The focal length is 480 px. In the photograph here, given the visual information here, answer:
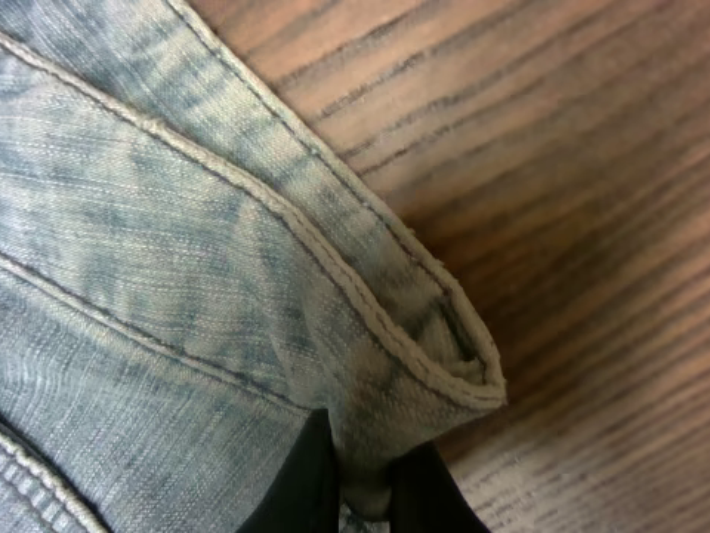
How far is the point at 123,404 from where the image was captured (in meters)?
0.104

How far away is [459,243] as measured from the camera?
0.095 meters

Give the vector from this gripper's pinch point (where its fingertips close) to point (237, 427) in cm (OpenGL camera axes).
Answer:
(-2.6, 0.1, -0.5)

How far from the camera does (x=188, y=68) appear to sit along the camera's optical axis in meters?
0.094

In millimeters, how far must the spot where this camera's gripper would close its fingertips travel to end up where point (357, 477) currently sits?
18

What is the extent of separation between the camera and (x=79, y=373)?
0.104 m

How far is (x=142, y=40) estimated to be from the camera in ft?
0.307

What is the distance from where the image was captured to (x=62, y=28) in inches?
3.76

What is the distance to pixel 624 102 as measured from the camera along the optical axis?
0.087 m

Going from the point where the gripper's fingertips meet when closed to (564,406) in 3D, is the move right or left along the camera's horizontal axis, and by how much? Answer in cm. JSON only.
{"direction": "right", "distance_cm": 4.1}

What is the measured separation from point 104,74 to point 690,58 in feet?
0.365

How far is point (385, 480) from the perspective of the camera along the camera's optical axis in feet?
0.251

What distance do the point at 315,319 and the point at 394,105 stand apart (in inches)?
1.72

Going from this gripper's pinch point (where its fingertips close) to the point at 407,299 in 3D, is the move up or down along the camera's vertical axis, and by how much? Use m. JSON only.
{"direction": "up", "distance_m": 0.028}

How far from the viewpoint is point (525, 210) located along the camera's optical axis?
0.302 feet

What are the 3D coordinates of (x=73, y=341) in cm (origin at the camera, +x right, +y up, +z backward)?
(-6.0, -1.6, -10.3)

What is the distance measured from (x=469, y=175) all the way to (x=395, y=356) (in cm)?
3.7

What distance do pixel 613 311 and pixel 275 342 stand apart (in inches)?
2.62

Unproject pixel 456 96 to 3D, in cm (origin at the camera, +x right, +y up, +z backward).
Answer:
(1.9, 3.2, -9.1)

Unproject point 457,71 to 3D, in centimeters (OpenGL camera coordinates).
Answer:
(2.0, 3.7, -9.0)
